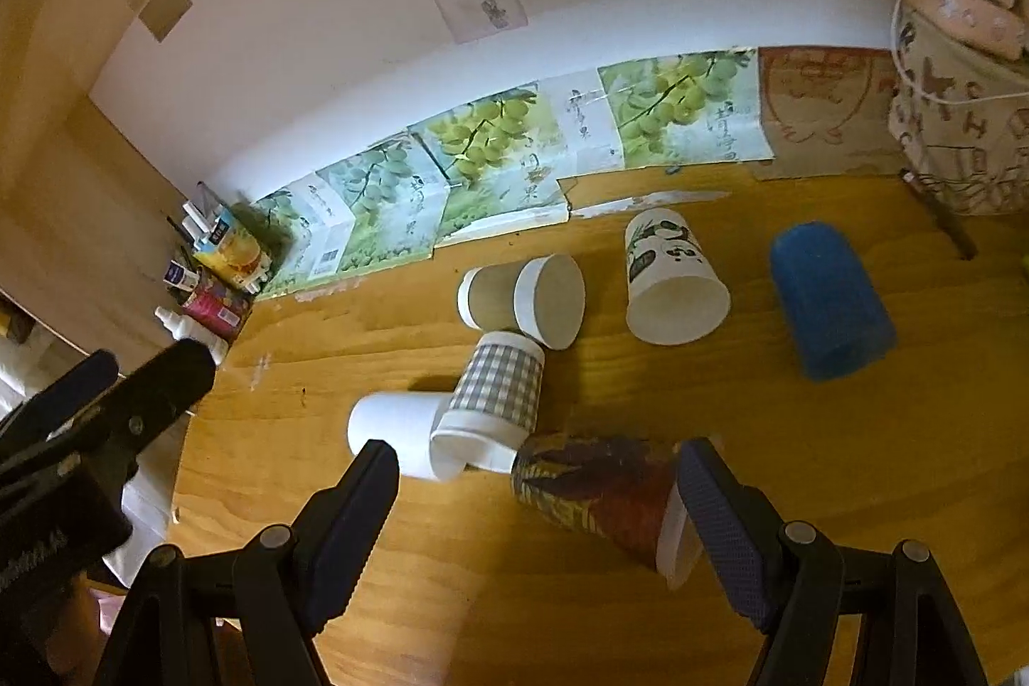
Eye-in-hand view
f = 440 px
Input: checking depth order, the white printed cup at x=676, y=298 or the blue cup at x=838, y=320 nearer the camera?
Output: The blue cup.
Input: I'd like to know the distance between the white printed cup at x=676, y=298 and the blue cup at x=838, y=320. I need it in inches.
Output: roughly 4.3 inches
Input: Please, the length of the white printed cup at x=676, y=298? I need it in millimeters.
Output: Roughly 96 millimeters.
